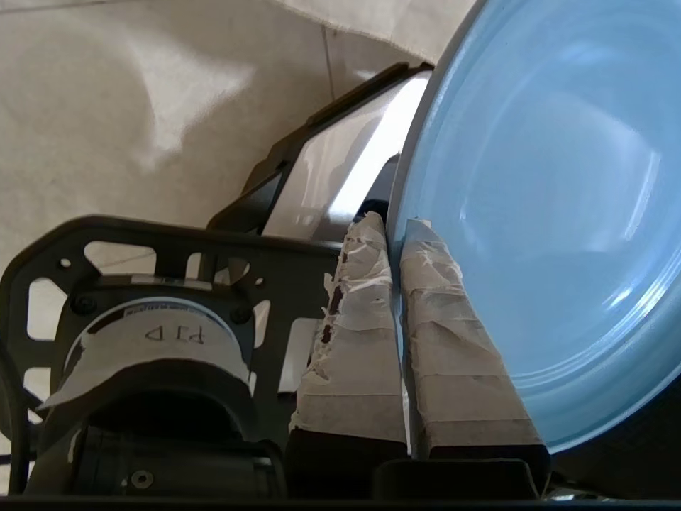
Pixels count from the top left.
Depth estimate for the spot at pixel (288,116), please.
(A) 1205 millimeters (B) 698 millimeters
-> B
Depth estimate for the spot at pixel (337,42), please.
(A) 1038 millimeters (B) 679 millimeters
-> B
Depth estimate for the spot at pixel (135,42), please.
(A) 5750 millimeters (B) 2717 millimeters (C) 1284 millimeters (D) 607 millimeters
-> D
